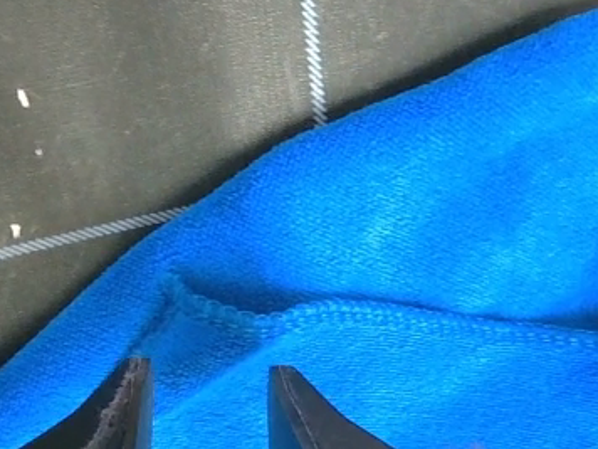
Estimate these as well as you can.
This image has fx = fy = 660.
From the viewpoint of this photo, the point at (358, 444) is 91 mm away.
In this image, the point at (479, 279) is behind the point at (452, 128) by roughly 27 mm.
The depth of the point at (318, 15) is 162 mm.
